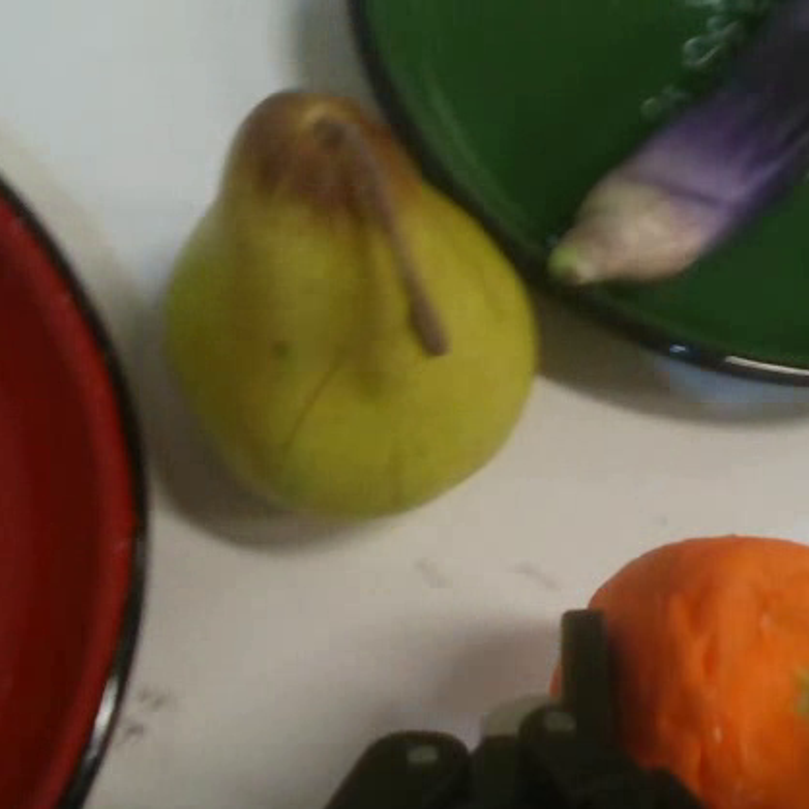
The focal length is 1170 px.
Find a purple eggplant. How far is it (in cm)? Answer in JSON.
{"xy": [759, 136], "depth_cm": 28.4}
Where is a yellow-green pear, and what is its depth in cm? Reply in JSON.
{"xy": [337, 320], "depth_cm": 20.4}
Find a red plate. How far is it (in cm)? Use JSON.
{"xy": [4, 583], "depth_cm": 23.8}
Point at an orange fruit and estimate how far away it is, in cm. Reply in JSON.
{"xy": [769, 682], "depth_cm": 16.0}
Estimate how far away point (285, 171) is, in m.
0.19
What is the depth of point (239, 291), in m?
0.21
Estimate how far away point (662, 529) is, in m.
0.28
